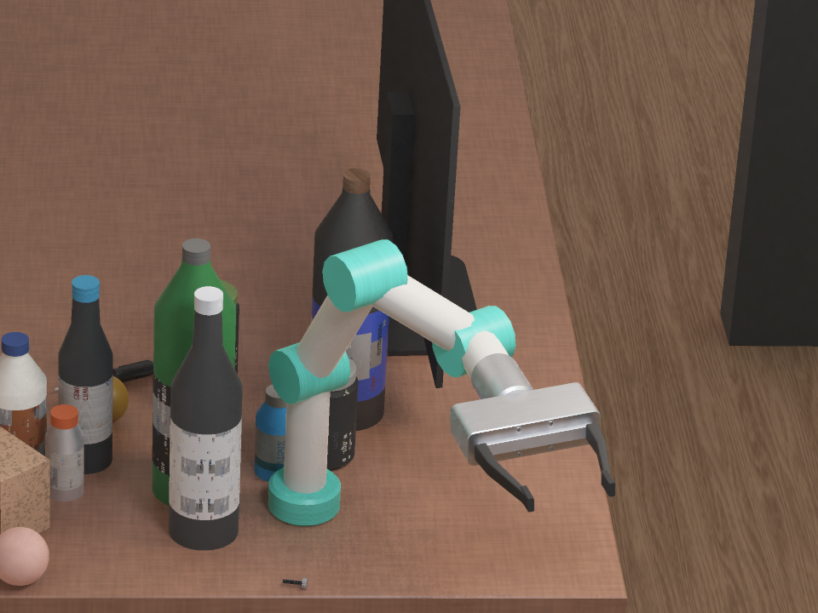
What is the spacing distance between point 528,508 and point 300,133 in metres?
1.287

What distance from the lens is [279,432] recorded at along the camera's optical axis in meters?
3.855

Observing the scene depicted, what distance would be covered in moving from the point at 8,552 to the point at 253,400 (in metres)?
0.463

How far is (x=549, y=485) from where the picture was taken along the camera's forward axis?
3911mm

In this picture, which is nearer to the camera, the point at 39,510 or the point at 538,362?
the point at 39,510

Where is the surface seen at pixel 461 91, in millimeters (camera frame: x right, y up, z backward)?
(71, 290, -4708)

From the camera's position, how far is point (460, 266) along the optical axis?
4.294m

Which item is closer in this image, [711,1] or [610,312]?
[610,312]

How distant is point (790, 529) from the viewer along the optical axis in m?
5.006

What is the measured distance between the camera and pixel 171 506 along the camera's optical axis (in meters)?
3.768

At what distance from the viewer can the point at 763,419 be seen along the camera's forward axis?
5.250m

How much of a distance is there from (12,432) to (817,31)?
176.8 cm

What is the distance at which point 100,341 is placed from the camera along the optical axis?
381.6 cm

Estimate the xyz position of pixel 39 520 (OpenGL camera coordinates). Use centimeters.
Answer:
(-39.9, -23.1, -377.6)

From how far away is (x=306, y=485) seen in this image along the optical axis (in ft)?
12.493

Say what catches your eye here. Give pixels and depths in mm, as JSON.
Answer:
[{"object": "ball", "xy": [22, 556], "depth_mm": 3663}]

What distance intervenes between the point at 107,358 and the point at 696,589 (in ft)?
4.317
